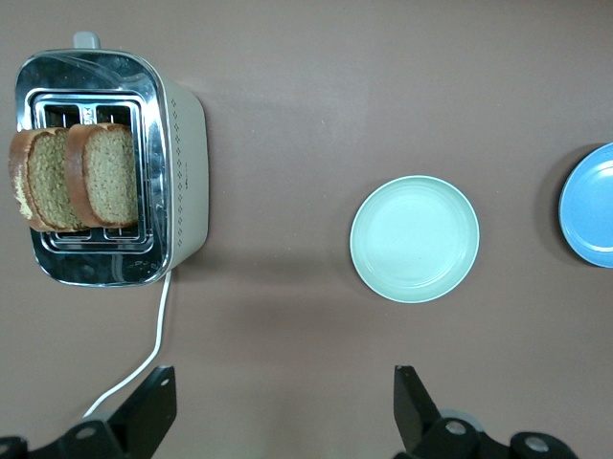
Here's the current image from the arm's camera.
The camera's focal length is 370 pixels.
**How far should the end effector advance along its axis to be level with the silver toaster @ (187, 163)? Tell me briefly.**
It's 11.6 inches.

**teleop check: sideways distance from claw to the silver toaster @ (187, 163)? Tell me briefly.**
Maybe 5.4 inches left.

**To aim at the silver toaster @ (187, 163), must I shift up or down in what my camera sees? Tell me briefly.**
Should be up.

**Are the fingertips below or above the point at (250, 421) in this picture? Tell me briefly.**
In the picture, the fingertips are above the point at (250, 421).

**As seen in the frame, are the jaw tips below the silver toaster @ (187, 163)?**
Yes.

